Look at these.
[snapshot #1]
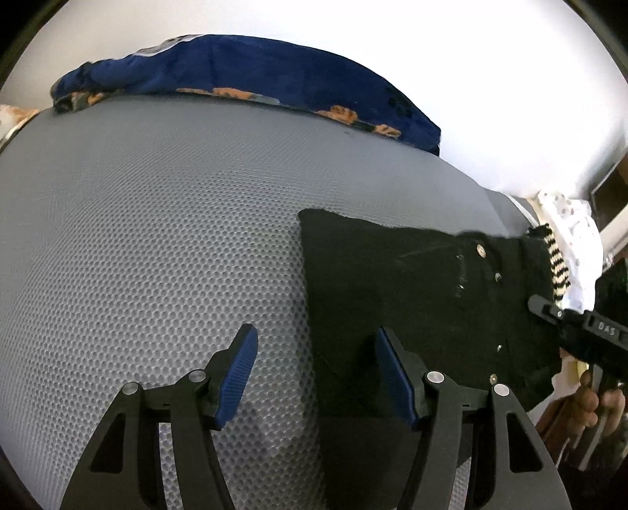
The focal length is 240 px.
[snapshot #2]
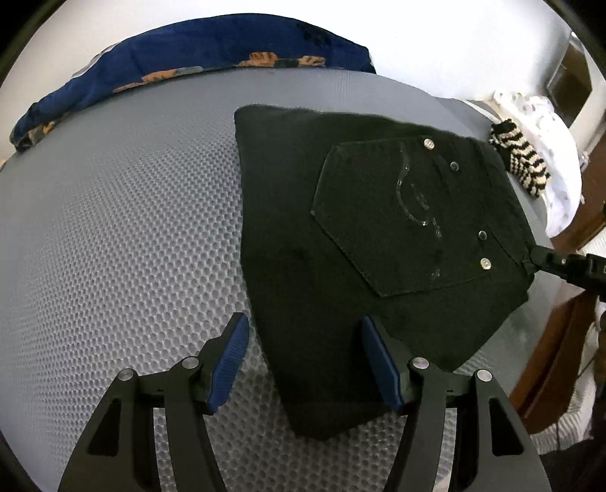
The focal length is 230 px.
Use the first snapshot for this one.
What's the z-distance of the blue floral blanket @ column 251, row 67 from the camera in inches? 10.5
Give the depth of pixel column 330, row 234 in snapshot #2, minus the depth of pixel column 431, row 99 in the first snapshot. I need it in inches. -10.7
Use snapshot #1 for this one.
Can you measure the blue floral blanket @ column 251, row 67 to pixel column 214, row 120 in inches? 4.2
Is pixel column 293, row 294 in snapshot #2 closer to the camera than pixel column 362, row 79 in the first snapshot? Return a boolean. True
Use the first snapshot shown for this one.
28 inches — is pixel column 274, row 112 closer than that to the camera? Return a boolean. True
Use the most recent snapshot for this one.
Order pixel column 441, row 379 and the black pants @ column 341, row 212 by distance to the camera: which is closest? pixel column 441, row 379
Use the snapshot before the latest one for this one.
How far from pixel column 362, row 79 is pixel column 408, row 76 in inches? 5.6
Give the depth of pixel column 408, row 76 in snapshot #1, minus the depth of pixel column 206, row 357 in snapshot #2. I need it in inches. 11.4
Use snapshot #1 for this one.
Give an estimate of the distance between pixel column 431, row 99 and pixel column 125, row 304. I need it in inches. 24.8
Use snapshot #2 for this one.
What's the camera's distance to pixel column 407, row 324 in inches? 4.5
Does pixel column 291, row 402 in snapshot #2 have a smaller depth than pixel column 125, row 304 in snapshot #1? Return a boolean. True
